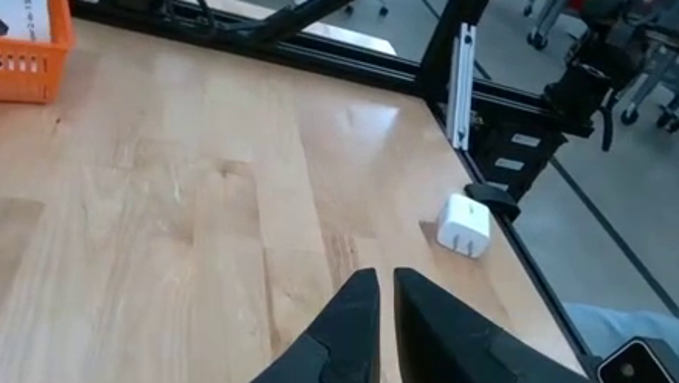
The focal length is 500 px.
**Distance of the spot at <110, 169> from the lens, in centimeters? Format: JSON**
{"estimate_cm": 35.9}

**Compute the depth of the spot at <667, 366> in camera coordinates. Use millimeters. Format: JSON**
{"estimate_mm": 312}

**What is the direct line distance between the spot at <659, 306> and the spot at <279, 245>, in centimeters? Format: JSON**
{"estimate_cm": 214.2}

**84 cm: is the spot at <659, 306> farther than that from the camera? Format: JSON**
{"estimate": true}

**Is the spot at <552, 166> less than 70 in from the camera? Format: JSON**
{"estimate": false}

